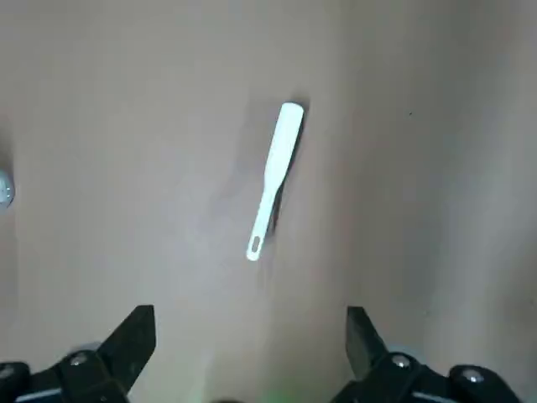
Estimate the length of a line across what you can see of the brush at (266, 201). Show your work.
Real size ≈ 27.9 cm
Edge pixels: (251, 260), (294, 102)
Apparent size = √((294 − 251)² + (260 − 102)²) = 164 px
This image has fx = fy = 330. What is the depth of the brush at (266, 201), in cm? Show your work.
Depth = focal length × real size / apparent size = 330 × 27.9 / 164 = 56.1 cm
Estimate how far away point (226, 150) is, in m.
0.609
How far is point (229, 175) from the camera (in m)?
0.616
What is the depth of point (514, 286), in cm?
63.3
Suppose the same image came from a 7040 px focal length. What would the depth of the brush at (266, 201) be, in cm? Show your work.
Depth = focal length × real size / apparent size = 7040 × 27.9 / 164 = 1197.7 cm
